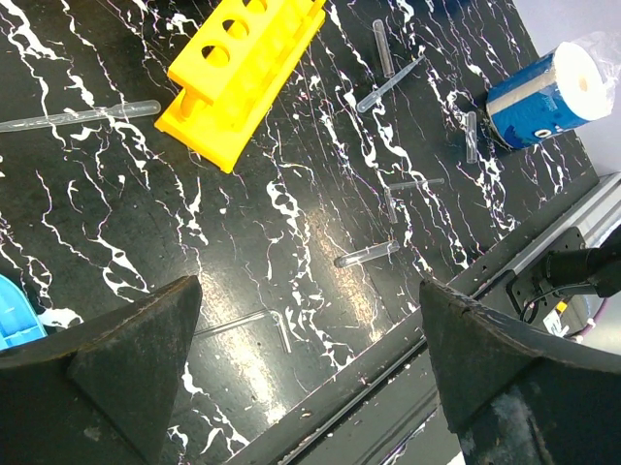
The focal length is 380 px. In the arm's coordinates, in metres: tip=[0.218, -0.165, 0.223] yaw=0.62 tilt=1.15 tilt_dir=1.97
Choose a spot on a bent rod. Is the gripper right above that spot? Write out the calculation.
Bent rod: pixel (240, 321)
Spot straight below the gripper: (205, 306)
Gap right in the picture ≈ 0.032 m
Gap up in the picture ≈ -0.012 m
Picture right, in the arm's axes = (cos(yaw), sin(yaw)) = (cos(0.62), sin(0.62)) = (0.814, 0.581)
Picture up, in the arm's axes = (-sin(yaw), cos(yaw)) = (-0.581, 0.814)
Move = gap right × picture right + gap up × picture up = 0.032 × (0.814, 0.581) + (-0.012) × (-0.581, 0.814) = (0.033, 0.009) m
Goal = tip + move = (0.218, -0.165) + (0.033, 0.009) = (0.251, -0.156) m
Length of the move = √(0.033² + 0.009²) = 0.034 m
Lined up (within 0.02 m)? 0.034 ≥ 0.02, so no
